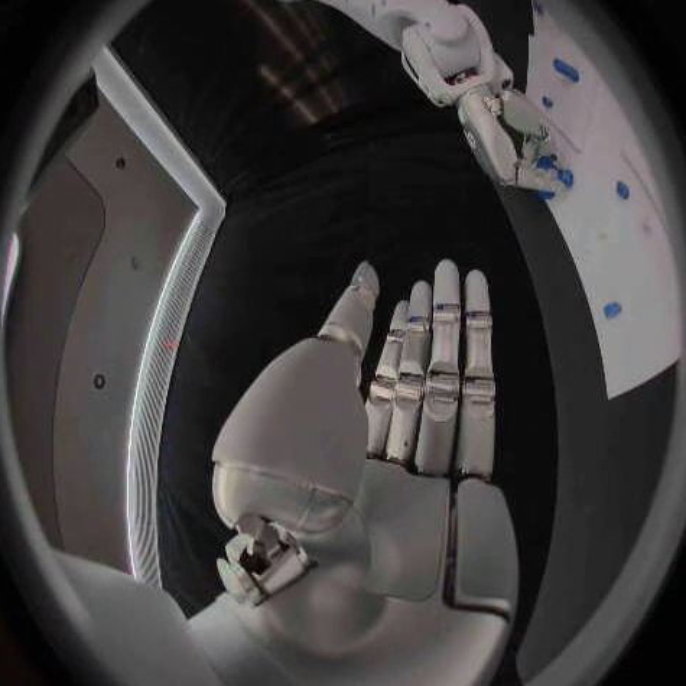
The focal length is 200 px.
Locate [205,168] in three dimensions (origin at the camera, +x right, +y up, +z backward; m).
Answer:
(-1.144, 1.164, -1.133)

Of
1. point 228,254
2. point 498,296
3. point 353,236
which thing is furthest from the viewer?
point 228,254

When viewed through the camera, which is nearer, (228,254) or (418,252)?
(418,252)

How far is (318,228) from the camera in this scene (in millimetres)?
944

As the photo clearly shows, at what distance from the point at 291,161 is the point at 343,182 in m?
0.60

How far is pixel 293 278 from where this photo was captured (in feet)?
2.91

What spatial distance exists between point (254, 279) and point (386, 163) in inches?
36.89

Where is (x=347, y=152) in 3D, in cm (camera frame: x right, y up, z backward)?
(2.7, 107.3, -112.1)

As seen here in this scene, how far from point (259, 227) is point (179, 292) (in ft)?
2.23

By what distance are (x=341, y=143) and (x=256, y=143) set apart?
64.4 cm

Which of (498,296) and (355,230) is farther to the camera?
(355,230)

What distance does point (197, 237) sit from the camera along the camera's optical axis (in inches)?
46.43

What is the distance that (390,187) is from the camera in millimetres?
887

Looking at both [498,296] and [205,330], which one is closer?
[498,296]

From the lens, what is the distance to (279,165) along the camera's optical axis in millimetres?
1258

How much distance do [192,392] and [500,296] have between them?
1488mm

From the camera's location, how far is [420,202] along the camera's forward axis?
0.80m

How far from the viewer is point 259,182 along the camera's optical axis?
134.9cm

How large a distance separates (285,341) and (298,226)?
563mm

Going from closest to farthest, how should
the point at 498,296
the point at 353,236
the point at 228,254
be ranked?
the point at 498,296
the point at 353,236
the point at 228,254

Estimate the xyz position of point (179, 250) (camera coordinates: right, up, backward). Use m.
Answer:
(-1.186, 0.538, -1.064)

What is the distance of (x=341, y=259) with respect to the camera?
835mm

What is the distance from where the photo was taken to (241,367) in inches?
32.56
